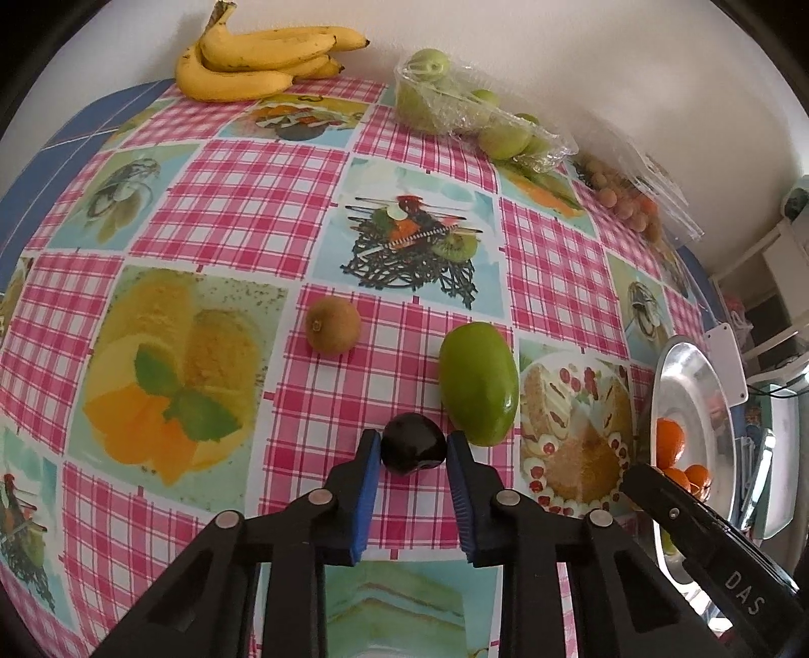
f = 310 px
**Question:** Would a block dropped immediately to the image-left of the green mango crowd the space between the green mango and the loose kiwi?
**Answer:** Yes.

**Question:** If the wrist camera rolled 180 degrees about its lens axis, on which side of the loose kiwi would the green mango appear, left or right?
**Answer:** Left.

